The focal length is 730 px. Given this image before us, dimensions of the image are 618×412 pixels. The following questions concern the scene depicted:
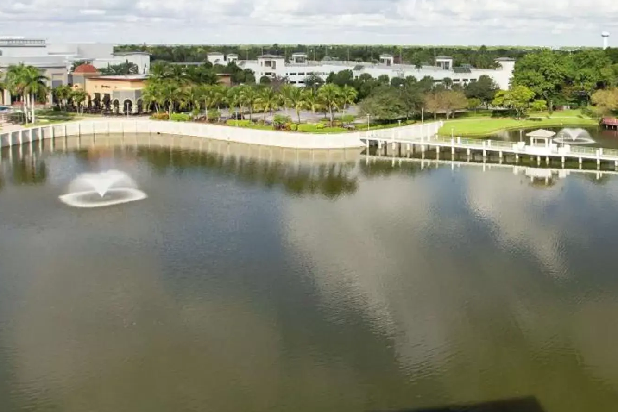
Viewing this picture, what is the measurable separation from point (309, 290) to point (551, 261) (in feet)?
38.6

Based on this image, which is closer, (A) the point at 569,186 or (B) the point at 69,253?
(B) the point at 69,253

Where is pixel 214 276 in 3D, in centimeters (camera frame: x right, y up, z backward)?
(-402, -302, -3448)

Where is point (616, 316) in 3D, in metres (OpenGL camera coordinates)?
(11.61, -4.23, -26.63)

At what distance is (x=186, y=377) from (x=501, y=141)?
57971 mm

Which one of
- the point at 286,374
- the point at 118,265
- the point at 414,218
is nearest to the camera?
the point at 286,374

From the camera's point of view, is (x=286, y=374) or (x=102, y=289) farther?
(x=102, y=289)

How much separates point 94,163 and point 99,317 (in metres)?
43.6

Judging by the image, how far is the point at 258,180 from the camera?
196ft

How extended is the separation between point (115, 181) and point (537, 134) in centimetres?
4029

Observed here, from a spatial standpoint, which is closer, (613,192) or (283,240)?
(283,240)

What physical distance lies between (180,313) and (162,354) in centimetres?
390

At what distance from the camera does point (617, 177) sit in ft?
181

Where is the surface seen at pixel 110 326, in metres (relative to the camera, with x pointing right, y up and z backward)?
(-7.02, -4.24, -28.90)

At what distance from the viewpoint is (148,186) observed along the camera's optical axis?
191 ft

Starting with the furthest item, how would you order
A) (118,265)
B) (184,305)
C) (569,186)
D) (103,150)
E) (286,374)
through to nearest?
(103,150)
(569,186)
(118,265)
(184,305)
(286,374)

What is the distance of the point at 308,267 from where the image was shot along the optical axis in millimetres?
35169

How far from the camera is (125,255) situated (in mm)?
38634

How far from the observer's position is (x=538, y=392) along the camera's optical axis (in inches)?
847

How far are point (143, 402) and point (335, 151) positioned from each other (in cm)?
5276

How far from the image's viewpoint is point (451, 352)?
2462cm

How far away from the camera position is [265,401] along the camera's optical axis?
882 inches

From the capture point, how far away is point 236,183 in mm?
58771
